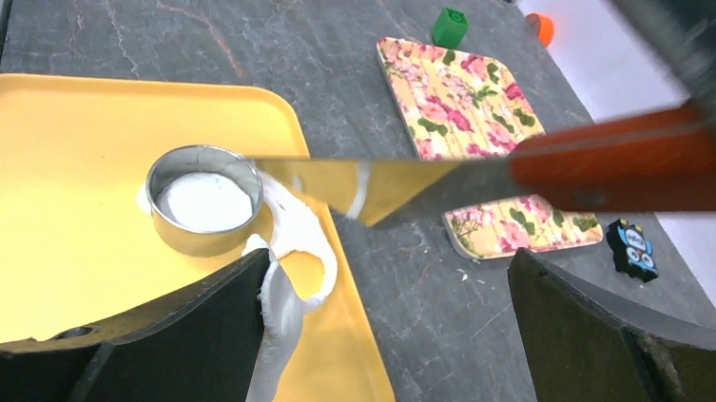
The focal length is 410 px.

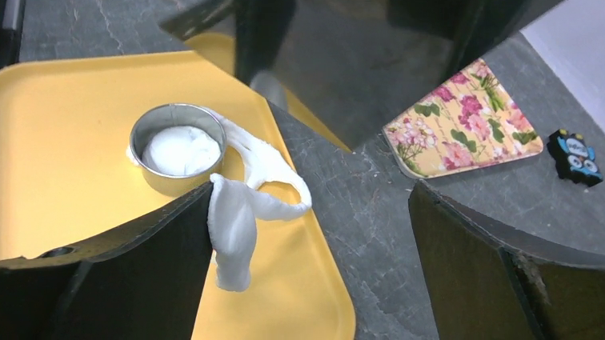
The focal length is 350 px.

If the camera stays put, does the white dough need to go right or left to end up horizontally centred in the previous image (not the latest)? Right
